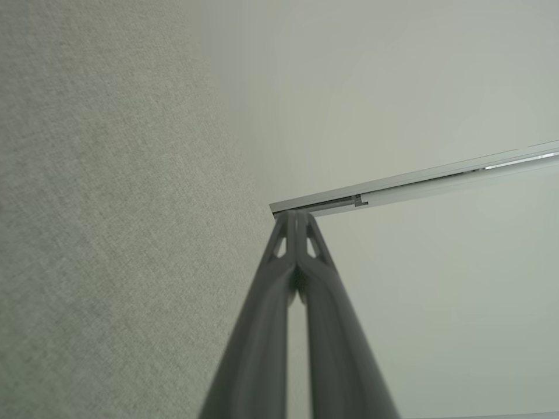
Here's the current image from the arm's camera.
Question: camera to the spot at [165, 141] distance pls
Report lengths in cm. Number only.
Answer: 24.2

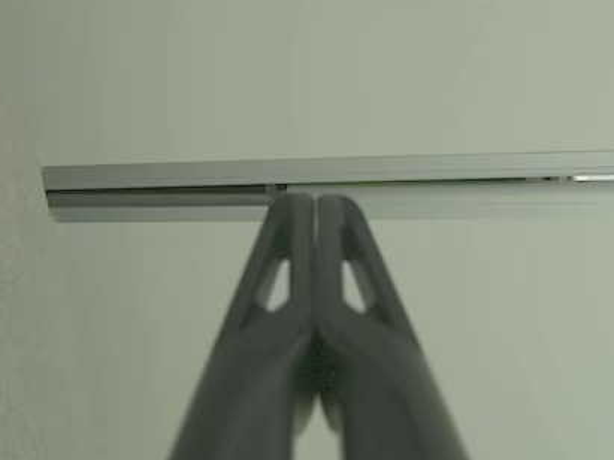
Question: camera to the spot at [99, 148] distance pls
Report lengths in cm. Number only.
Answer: 74.3

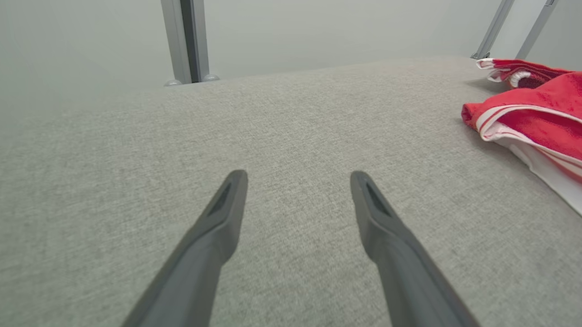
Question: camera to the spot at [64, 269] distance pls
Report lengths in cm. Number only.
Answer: 12.1

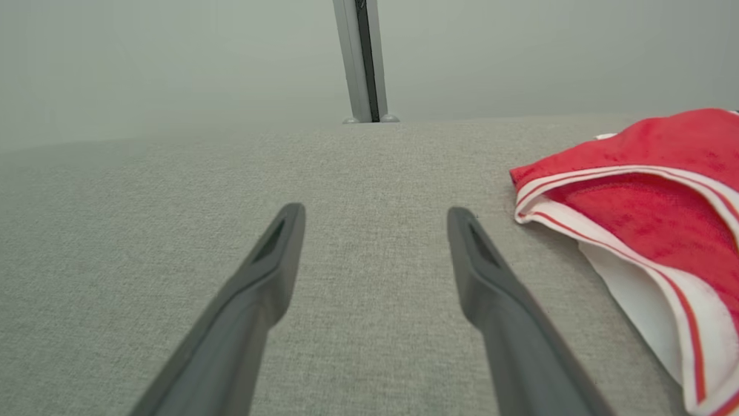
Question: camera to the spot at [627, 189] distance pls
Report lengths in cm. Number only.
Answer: 19.4

